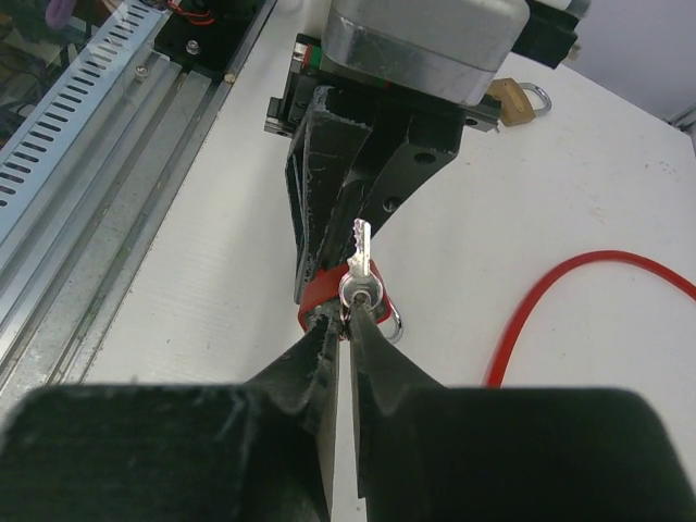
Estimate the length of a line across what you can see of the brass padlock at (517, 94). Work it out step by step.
True size ≈ 6.4 cm
Edge pixels: (510, 78), (530, 120)
Size in pixels = sqrt((530 - 510)^2 + (120 - 78)^2) = 47 px
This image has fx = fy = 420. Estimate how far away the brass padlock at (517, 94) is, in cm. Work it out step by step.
Distance = focal length * true size / size in pixels = 420 * 6.4 / 47 = 57.2 cm
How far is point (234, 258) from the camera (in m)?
0.353
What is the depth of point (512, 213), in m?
0.493
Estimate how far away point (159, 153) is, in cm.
36.8
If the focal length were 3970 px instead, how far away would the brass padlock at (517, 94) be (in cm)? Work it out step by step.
Distance = focal length * true size / size in pixels = 3970 * 6.4 / 47 = 540.6 cm
